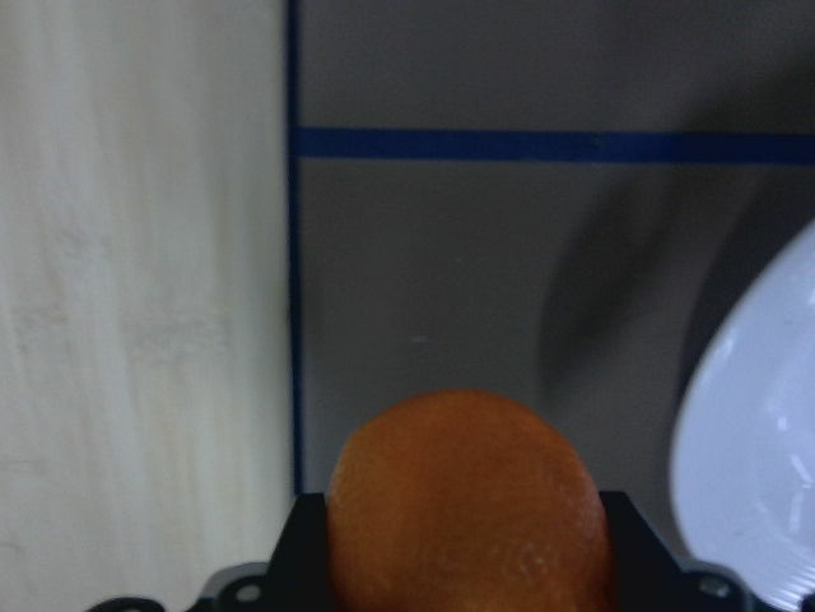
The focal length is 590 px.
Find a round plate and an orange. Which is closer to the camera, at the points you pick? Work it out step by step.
Round plate: at (743, 451), depth ≈ 22.4 cm
Orange: at (465, 509), depth ≈ 12.3 cm
Comparison: 12.3 < 22.4
Answer: orange
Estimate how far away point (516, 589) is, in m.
0.12
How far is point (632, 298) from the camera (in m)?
0.21
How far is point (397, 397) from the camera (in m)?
0.23
